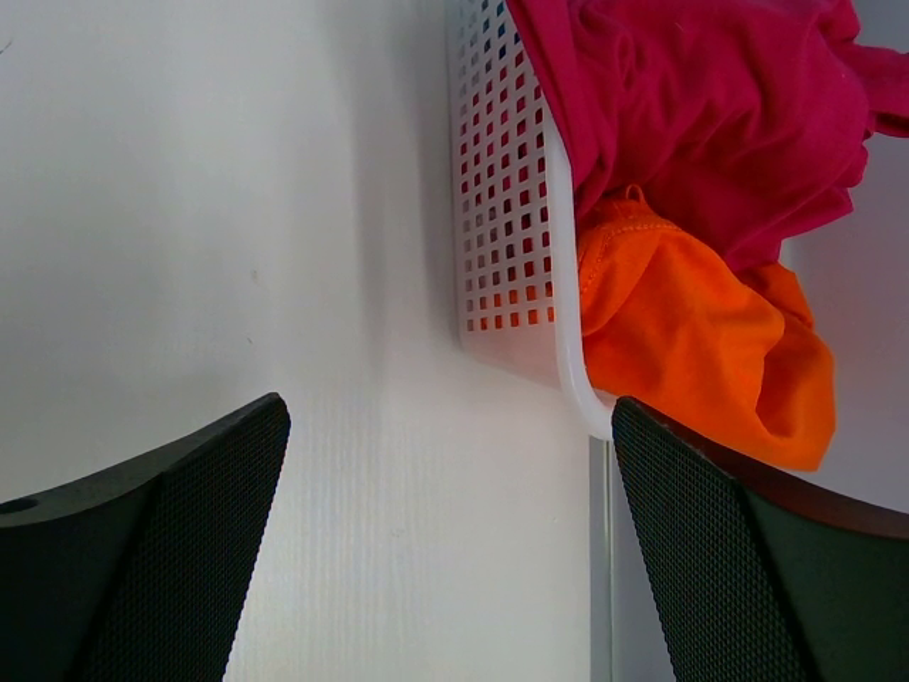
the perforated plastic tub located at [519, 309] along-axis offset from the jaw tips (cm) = 8.8
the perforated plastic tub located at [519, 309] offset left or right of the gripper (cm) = right 3.0
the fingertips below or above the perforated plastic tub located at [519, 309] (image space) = below
